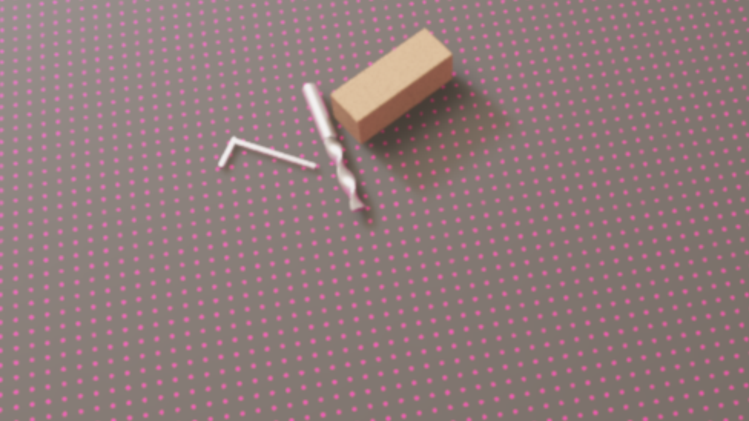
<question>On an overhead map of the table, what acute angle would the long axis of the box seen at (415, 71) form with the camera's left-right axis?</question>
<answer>39 degrees</answer>
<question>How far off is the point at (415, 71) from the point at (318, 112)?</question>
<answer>0.086 metres</answer>
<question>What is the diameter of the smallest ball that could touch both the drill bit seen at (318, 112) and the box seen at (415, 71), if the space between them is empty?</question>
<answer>0.004 metres</answer>
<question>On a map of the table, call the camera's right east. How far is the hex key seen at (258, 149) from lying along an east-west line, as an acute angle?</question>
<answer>21 degrees</answer>
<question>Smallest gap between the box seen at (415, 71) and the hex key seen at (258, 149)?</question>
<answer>0.040 metres</answer>
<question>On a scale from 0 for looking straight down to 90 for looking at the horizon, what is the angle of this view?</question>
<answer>28 degrees</answer>
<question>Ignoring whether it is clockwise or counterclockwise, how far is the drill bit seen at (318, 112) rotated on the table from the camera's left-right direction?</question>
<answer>70 degrees</answer>
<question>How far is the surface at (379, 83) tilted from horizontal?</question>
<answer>0 degrees</answer>
